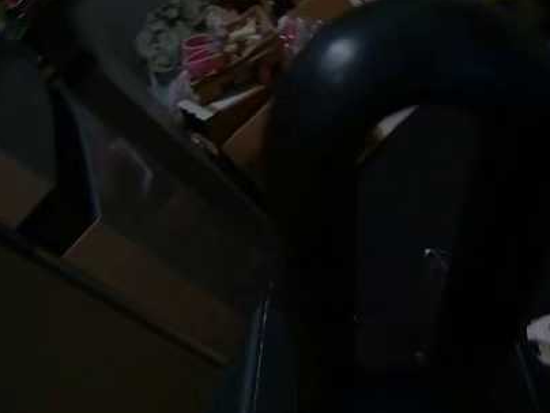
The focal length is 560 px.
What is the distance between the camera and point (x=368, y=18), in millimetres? 61 millimetres
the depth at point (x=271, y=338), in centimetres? 7.4 centimetres
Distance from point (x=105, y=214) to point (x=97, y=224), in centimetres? 2.9 centimetres
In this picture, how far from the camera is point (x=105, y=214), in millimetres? 517 millimetres
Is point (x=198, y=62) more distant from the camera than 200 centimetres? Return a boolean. false
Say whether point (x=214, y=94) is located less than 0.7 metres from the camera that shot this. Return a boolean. false
